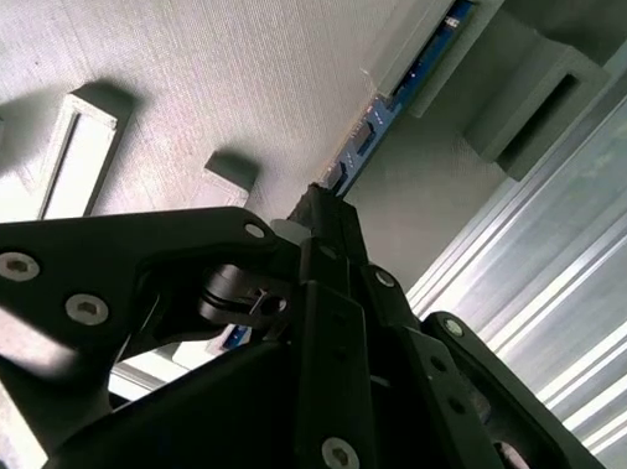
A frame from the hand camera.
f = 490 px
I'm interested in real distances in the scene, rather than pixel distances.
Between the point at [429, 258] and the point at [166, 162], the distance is 10 centimeters.
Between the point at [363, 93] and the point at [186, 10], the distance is 6 centimeters.
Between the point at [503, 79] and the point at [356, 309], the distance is 10 centimeters.
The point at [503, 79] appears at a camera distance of 15 centimeters.
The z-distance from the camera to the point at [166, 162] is 17 centimeters.
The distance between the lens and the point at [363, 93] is 16 centimeters.
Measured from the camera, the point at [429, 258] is 19 centimeters away.
